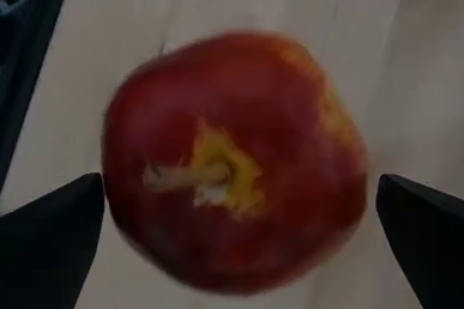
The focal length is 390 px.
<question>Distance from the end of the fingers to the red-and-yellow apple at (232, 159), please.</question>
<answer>1.0 inches</answer>
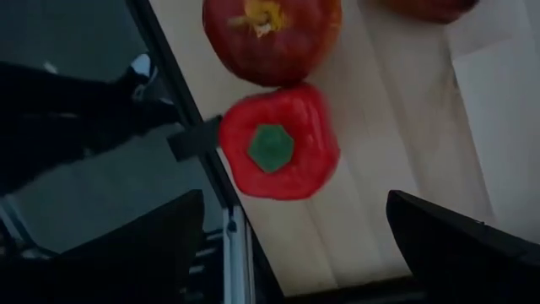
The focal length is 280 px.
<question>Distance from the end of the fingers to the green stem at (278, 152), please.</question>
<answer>1.8 inches</answer>
